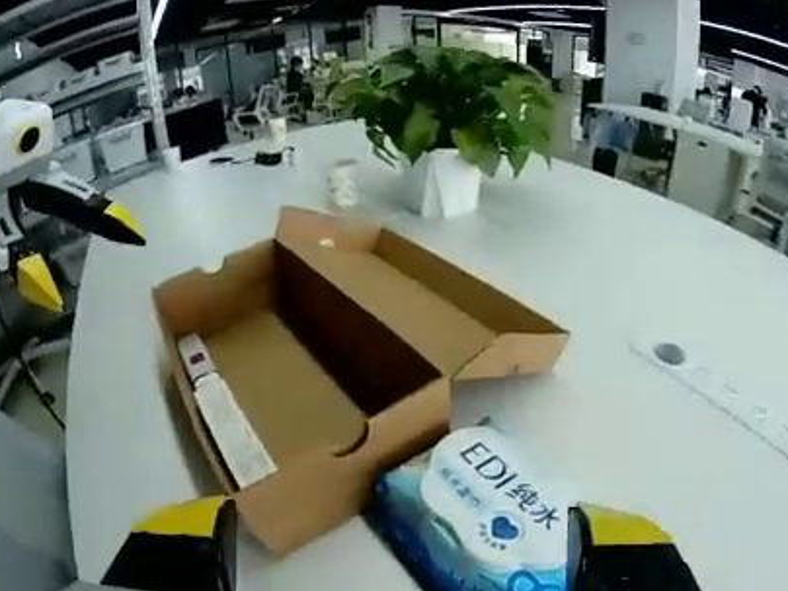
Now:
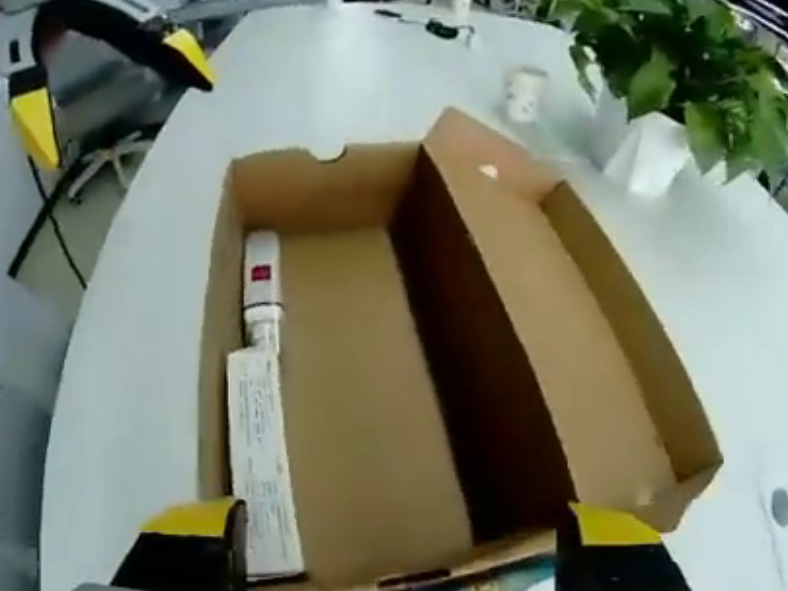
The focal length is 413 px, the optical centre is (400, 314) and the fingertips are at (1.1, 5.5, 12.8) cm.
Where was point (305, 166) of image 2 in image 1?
[201, 281]
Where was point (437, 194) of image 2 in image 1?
[299, 268]
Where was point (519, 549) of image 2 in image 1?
[420, 411]
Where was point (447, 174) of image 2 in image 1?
[301, 253]
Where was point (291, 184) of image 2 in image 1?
[196, 296]
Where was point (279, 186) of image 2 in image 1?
[189, 299]
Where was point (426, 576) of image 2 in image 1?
[356, 445]
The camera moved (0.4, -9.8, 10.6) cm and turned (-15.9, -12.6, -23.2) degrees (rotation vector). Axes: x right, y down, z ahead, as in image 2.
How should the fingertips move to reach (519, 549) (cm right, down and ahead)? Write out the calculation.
In image 1: (420, 411)
Lens distortion: too large to triangulate
Depth ≈ 13.9 cm
Right of the camera ≈ 4.7 cm
Down from the camera ≈ 9.2 cm
Offset = (right, down, depth) − fingertips = (4.7, 9.2, 13.9) − (1.1, 5.5, 12.8) = (3.6, 3.7, 1.1) cm
If I closed now, would that point be between the fingertips? no
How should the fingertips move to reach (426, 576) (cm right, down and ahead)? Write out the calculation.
In image 1: (356, 445)
Lens distortion: too large to triangulate
Depth ≈ 13.6 cm
Right of the camera ≈ 1.0 cm
Down from the camera ≈ 10.1 cm
Offset = (right, down, depth) − fingertips = (1.0, 10.1, 13.6) − (1.1, 5.5, 12.8) = (-0.1, 4.6, 0.8) cm
If I closed now, would that point be between the fingertips? no
